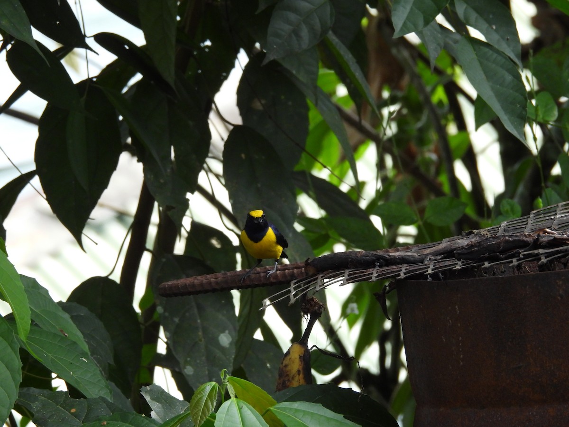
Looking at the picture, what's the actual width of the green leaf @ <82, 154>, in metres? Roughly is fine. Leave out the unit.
0.1
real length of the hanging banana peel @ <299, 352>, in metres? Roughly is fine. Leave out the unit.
0.1
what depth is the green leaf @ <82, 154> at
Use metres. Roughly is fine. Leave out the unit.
1.3
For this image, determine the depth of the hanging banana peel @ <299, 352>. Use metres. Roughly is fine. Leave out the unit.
1.1
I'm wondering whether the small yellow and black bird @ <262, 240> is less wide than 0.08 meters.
Yes
